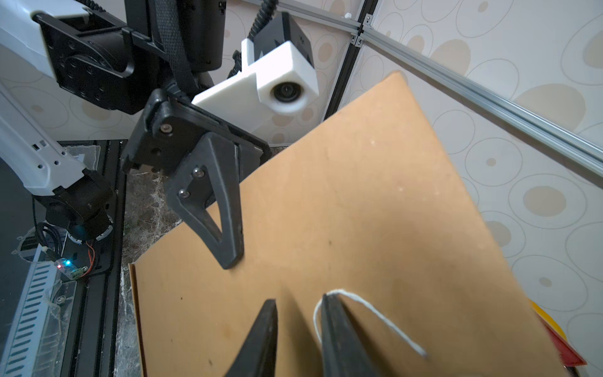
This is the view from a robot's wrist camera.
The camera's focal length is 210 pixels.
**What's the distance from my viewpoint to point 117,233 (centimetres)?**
46.5 centimetres

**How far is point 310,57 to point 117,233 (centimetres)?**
55.4 centimetres

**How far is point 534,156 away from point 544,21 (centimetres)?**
23.2 centimetres

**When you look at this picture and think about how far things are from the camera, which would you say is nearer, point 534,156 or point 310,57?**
point 310,57

